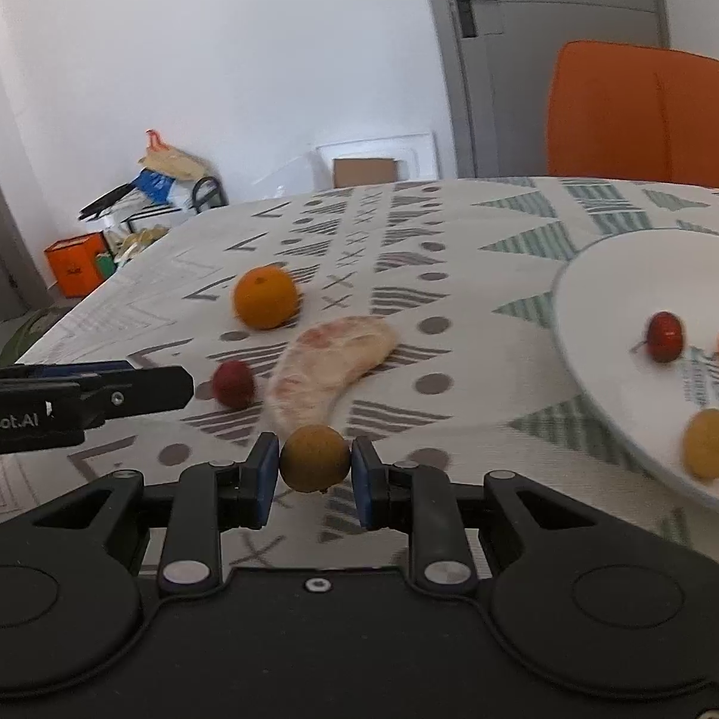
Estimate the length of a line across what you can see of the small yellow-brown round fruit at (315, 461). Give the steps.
Actual size ≈ 1.9 cm
Edges: (315, 425), (315, 491)
Apparent size = 491 − 425 = 66 px
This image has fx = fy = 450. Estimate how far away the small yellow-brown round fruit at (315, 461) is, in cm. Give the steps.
Depth = focal length × actual size ÷ apparent size = 450 × 1.9 ÷ 66 = 13.0 cm
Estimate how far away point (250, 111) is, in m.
1.61
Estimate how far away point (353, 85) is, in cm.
144.6
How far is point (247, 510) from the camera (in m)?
0.09
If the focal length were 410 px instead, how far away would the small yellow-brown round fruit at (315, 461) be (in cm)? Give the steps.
Depth = focal length × actual size ÷ apparent size = 410 × 1.9 ÷ 66 = 11.8 cm
